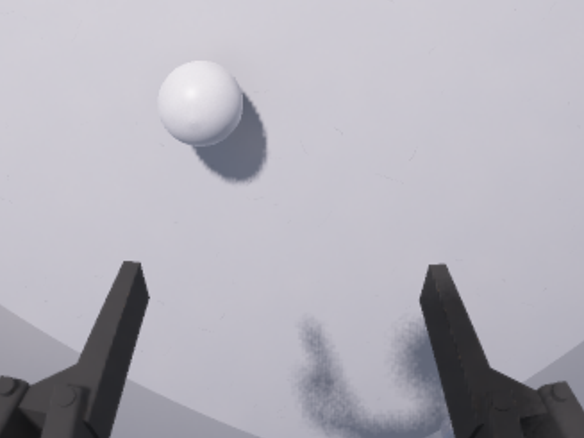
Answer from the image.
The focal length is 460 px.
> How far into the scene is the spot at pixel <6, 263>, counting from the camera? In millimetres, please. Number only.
311
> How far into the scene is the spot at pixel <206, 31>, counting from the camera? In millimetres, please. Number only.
218
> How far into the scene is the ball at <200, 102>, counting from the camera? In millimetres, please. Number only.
199
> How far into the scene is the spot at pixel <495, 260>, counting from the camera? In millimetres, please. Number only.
316
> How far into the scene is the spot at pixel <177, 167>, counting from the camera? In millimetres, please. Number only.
264
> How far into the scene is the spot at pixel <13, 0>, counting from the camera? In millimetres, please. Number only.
199
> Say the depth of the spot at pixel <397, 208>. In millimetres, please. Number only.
285
